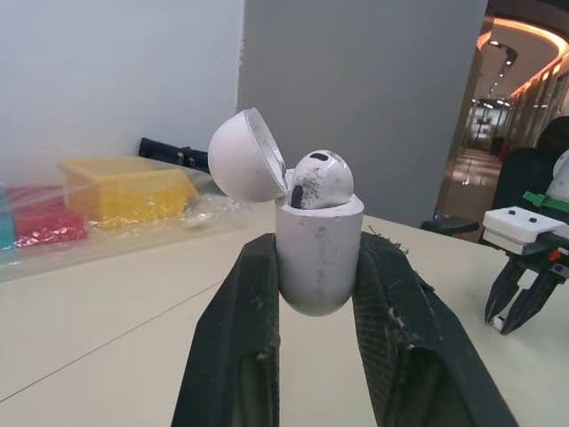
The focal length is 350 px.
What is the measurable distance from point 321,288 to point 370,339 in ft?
0.05

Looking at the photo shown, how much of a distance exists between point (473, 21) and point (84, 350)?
114.8cm

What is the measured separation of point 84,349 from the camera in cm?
26.3

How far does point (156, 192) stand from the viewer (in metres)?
0.52

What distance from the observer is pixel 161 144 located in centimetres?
72.9

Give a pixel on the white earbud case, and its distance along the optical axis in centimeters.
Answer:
(317, 253), 7.7 centimeters

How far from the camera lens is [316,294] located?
0.08 m

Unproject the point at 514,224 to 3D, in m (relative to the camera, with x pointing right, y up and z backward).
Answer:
(0.194, -0.009, -0.294)

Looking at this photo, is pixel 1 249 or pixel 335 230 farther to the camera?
pixel 1 249

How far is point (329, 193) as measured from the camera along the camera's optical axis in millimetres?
77

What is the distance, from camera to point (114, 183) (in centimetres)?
47.6

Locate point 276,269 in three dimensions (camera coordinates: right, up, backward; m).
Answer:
(-0.002, -0.012, -0.079)

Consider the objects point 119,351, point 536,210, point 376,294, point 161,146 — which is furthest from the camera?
point 161,146

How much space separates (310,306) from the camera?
0.08m

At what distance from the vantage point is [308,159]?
0.08 metres

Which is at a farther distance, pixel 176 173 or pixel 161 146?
pixel 161 146
